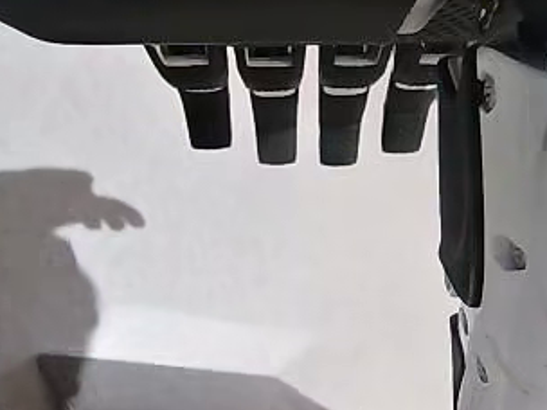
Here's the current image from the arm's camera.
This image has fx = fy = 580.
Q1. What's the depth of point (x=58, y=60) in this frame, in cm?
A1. About 52.6 centimetres.

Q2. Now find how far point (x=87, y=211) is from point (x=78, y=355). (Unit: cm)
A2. About 12.5 centimetres.

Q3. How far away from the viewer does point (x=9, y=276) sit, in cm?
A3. About 50.2 centimetres.

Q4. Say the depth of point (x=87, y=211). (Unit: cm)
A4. About 53.0 centimetres.

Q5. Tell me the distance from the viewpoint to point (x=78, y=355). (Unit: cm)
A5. About 52.0 centimetres.

